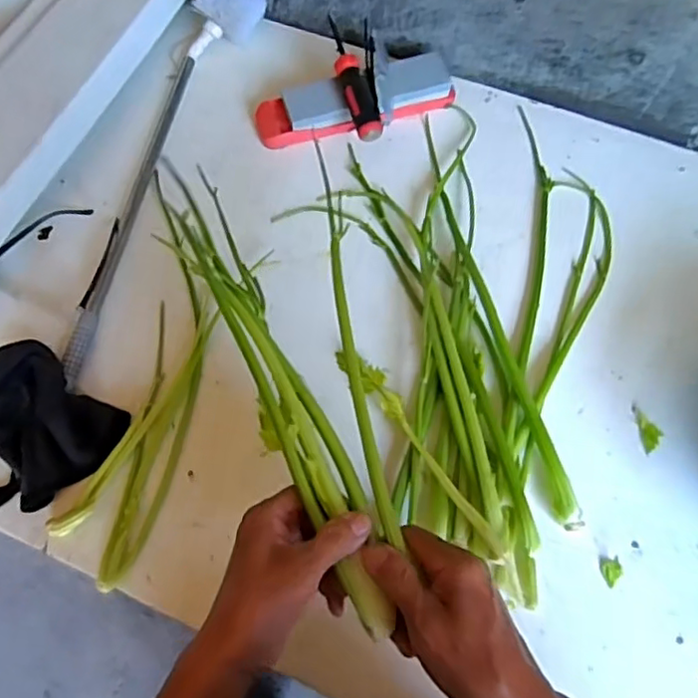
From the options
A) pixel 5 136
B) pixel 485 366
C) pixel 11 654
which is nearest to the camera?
pixel 485 366

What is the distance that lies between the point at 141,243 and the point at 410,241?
0.966ft

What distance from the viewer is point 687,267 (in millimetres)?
703

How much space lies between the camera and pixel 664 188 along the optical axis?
0.743 metres

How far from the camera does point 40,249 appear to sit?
2.223ft

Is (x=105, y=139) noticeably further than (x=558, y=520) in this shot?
Yes

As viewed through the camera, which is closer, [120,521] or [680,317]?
[120,521]

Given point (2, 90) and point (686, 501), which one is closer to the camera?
point (686, 501)

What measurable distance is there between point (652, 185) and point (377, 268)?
0.344m

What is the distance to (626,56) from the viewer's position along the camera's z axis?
2.254ft

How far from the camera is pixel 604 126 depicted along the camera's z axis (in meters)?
0.787

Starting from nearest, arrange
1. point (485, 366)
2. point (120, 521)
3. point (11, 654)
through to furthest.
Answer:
point (120, 521)
point (485, 366)
point (11, 654)

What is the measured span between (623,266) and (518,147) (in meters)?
0.187

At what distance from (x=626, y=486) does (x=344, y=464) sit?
0.997ft

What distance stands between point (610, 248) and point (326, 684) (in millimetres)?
533

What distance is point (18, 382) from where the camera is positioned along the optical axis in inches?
22.88

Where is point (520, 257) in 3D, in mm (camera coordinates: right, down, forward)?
(187, -102, 696)

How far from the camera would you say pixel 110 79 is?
712 millimetres

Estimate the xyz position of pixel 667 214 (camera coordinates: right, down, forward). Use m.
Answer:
(0.362, -0.155, 0.730)

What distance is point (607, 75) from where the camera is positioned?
2.343 ft

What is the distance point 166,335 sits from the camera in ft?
2.098

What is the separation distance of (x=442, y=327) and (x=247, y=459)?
0.759 feet

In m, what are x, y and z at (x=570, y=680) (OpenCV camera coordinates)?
(0.182, 0.274, 0.542)
